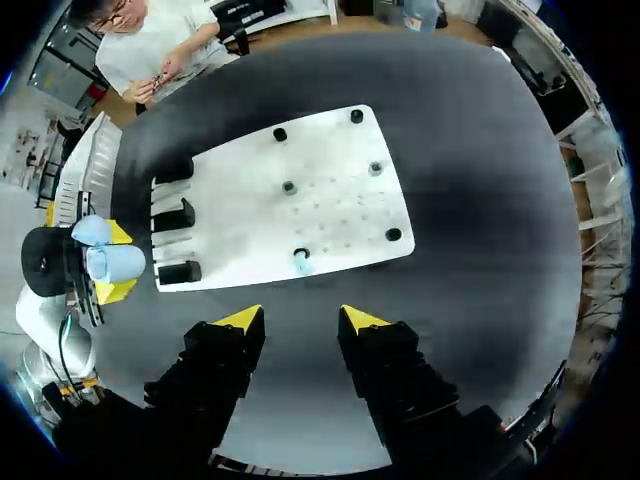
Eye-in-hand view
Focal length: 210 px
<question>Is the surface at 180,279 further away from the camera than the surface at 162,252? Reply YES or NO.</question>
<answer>NO</answer>
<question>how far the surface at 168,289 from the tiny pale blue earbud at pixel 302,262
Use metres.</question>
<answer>About 0.178 metres</answer>
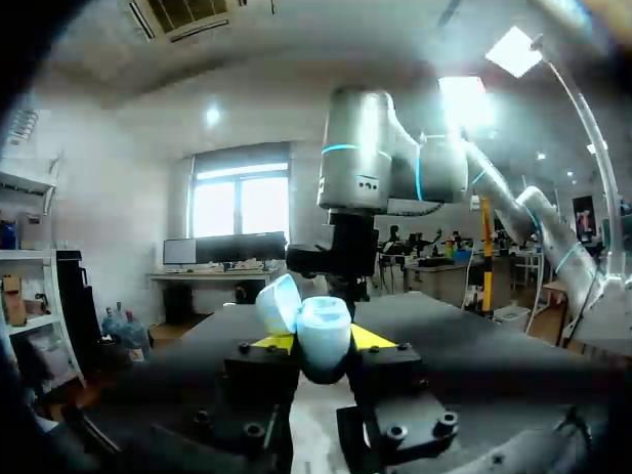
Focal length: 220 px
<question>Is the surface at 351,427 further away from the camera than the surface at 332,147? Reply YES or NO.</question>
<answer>NO</answer>
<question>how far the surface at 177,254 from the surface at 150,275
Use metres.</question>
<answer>About 0.495 metres</answer>
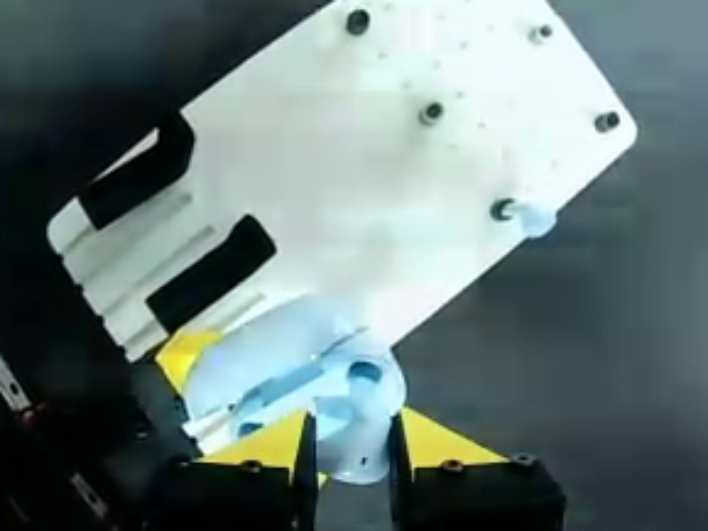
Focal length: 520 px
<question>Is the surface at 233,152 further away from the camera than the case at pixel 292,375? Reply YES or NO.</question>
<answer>YES</answer>
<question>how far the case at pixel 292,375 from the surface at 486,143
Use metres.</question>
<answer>About 0.174 metres</answer>
